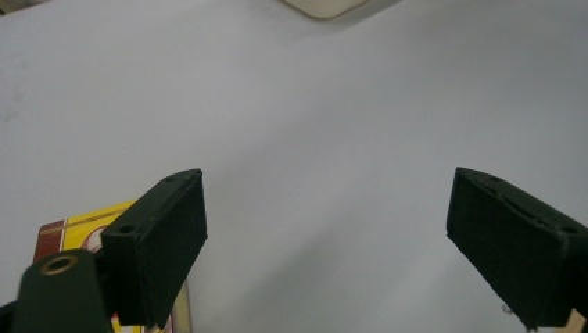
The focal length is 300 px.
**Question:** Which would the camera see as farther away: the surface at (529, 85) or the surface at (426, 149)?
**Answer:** The surface at (529, 85)

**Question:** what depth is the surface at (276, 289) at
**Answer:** About 15 cm

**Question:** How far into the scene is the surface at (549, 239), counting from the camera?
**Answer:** About 6 cm

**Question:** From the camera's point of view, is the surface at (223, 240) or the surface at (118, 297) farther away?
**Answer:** The surface at (223, 240)

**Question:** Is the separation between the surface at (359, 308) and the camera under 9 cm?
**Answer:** Nope

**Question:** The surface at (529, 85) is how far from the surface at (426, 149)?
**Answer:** About 10 cm

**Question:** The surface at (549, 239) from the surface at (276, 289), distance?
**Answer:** About 11 cm

